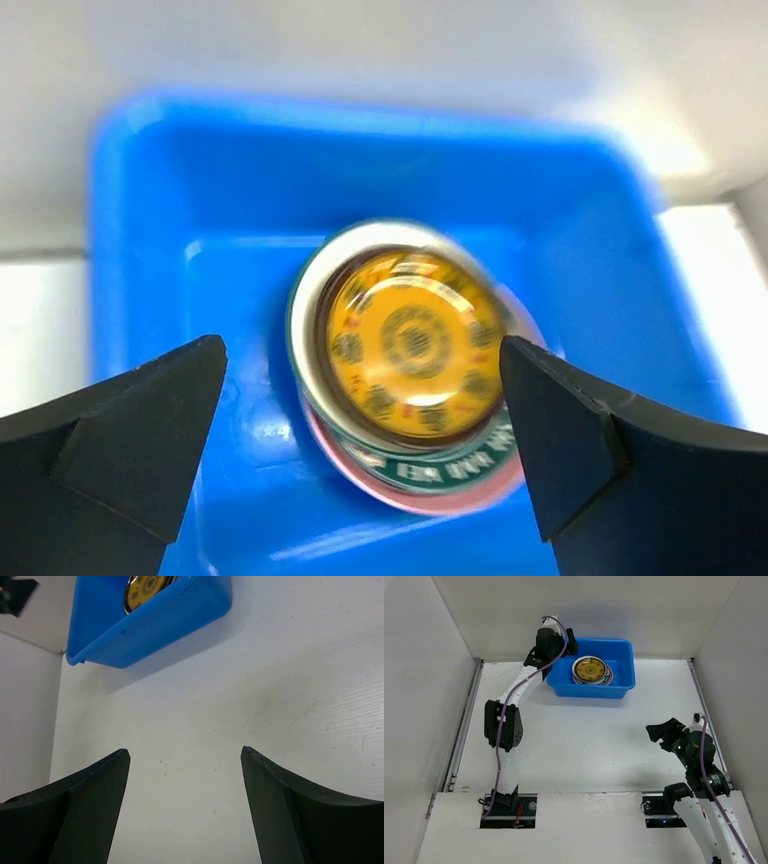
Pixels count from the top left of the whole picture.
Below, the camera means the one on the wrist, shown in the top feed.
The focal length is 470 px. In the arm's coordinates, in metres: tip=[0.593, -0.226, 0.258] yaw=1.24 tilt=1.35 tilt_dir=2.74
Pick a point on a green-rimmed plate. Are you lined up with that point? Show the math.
Green-rimmed plate: pixel (462, 471)
Going straight down, the gripper lands at: (281, 444)
Gap right in the image: about 0.123 m
Gap up in the image: about -0.020 m
Image right, in the arm's axes = (cos(yaw), sin(yaw)) = (cos(1.24), sin(1.24)) = (0.325, 0.946)
Image up, in the arm's axes = (-sin(yaw), cos(yaw)) = (-0.946, 0.325)
Move = gap right * image right + gap up * image up = 0.123 * (0.325, 0.946) + (-0.020) * (-0.946, 0.325) = (0.059, 0.110) m
Target = tip + move = (0.593, -0.226) + (0.059, 0.110) = (0.652, -0.116) m
Length of the move = sqrt(0.059^2 + 0.110^2) = 0.125 m
Lined up (within 0.02 m)? 0.125 >= 0.02, so no
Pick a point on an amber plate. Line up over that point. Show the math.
Amber plate: pixel (414, 344)
Going straight down, the gripper lands at: (281, 444)
Gap right in the image: about 0.091 m
Gap up in the image: about 0.074 m
Image right, in the arm's axes = (cos(yaw), sin(yaw)) = (cos(1.24), sin(1.24)) = (0.325, 0.946)
Image up, in the arm's axes = (-sin(yaw), cos(yaw)) = (-0.946, 0.325)
Move = gap right * image right + gap up * image up = 0.091 * (0.325, 0.946) + 0.074 * (-0.946, 0.325) = (-0.040, 0.110) m
Target = tip + move = (0.593, -0.226) + (-0.040, 0.110) = (0.553, -0.116) m
Length of the move = sqrt((-0.040)^2 + 0.110^2) = 0.117 m
Lined up before the move (within 0.02 m)? 0.117 >= 0.02, so no
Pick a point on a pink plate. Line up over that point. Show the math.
Pink plate: pixel (437, 499)
Going straight down, the gripper lands at: (281, 444)
Gap right in the image: about 0.106 m
Gap up in the image: about -0.037 m
Image right, in the arm's axes = (cos(yaw), sin(yaw)) = (cos(1.24), sin(1.24)) = (0.325, 0.946)
Image up, in the arm's axes = (-sin(yaw), cos(yaw)) = (-0.946, 0.325)
Move = gap right * image right + gap up * image up = 0.106 * (0.325, 0.946) + (-0.037) * (-0.946, 0.325) = (0.069, 0.088) m
Target = tip + move = (0.593, -0.226) + (0.069, 0.088) = (0.662, -0.138) m
Length of the move = sqrt(0.069^2 + 0.088^2) = 0.112 m
Lined up before the move (within 0.02 m)? 0.112 >= 0.02, so no
